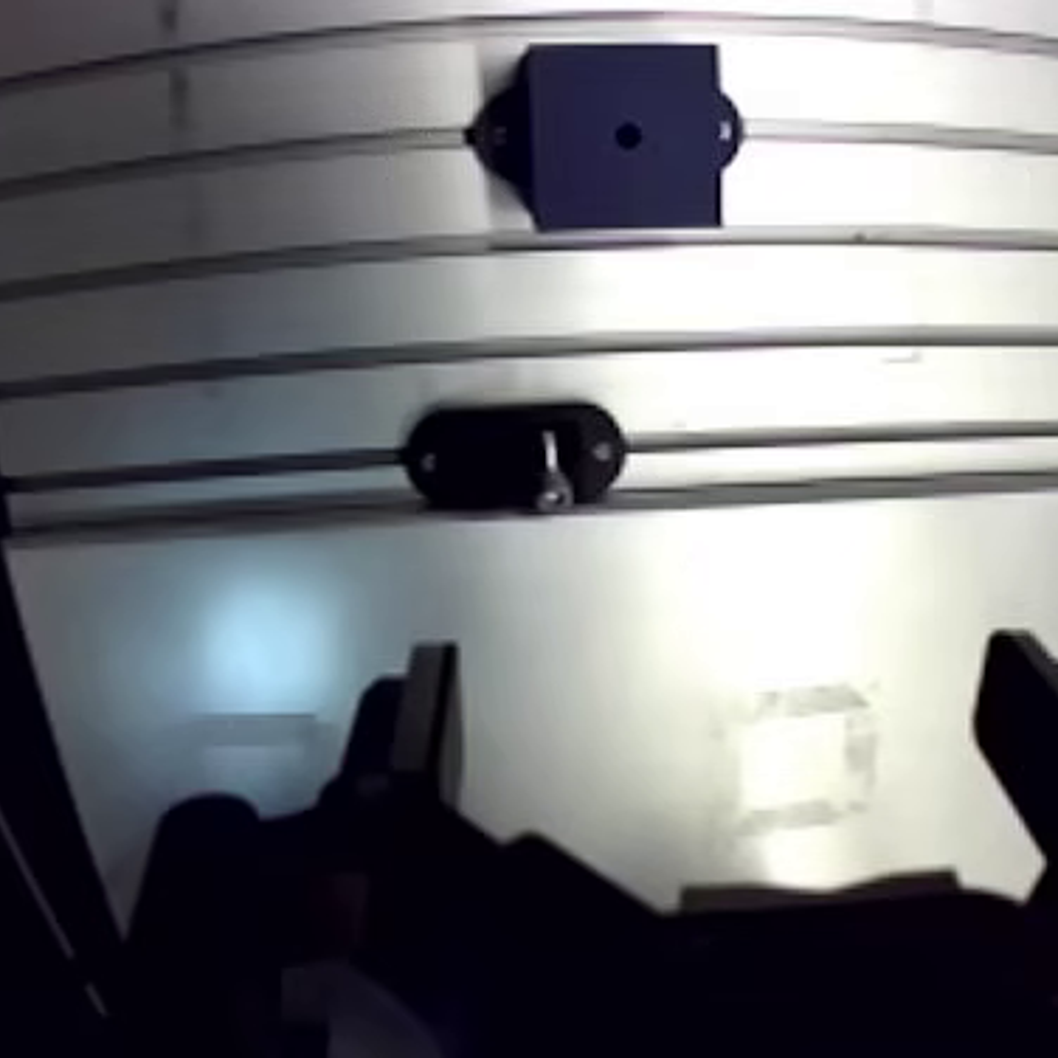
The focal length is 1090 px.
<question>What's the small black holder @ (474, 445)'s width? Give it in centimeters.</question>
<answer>5.0 cm</answer>
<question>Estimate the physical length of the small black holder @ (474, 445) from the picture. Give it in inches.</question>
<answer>4.3 in</answer>
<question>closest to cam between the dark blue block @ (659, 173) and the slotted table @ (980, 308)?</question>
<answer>the dark blue block</answer>
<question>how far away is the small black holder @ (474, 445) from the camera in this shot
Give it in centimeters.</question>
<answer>50.6 cm</answer>
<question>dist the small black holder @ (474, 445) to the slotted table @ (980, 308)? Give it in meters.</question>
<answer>0.261 m</answer>
